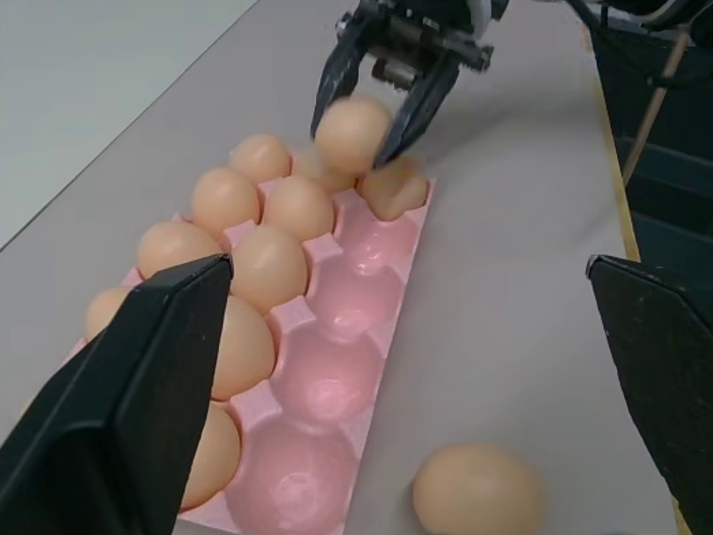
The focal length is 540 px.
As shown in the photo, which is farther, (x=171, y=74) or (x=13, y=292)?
(x=171, y=74)

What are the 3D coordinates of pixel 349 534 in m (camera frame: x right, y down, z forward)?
(-0.003, 0.104, 0.212)

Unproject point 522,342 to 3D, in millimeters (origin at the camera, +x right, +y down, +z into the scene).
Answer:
(85, 39, 276)

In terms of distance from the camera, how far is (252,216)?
0.301 metres

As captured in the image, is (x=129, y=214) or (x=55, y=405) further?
(x=129, y=214)

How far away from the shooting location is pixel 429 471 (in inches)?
7.82

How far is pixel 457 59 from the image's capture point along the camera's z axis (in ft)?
1.040

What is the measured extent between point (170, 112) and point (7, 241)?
171 millimetres

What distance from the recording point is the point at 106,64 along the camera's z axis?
0.512 meters

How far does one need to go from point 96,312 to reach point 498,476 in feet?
0.583

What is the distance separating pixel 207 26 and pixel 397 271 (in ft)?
1.454

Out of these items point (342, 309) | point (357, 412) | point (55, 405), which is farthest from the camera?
point (342, 309)

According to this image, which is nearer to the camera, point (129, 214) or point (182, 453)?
point (182, 453)

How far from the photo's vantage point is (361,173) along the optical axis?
0.309 m

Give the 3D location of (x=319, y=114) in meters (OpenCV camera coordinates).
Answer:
(-0.022, -0.092, 0.318)

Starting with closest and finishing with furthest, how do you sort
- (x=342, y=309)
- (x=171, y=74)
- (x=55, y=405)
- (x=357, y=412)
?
(x=55, y=405), (x=357, y=412), (x=342, y=309), (x=171, y=74)

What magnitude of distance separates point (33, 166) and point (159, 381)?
39.8 cm

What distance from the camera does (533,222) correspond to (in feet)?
1.122

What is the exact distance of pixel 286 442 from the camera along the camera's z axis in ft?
0.724

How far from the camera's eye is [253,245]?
0.261m

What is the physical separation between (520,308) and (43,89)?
0.456 m

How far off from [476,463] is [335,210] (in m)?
0.158

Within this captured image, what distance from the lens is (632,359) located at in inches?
3.46
